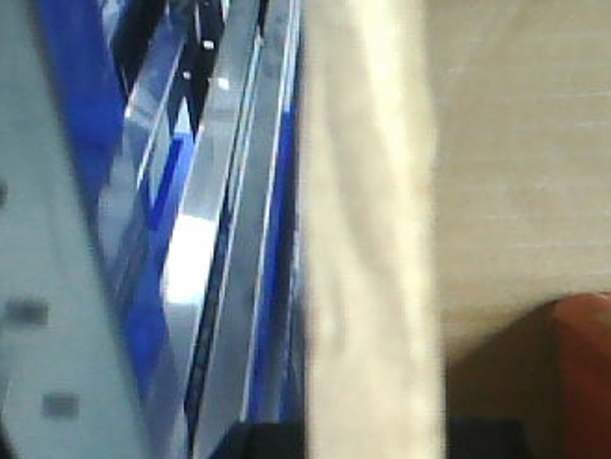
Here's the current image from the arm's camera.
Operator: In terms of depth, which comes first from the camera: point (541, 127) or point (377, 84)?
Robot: Point (377, 84)
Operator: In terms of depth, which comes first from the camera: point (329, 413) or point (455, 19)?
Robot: Point (329, 413)
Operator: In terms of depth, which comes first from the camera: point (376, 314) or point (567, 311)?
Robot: Point (376, 314)
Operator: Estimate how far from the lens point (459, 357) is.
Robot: ~10.0 inches
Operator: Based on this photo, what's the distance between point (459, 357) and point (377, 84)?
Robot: ~7.6 inches
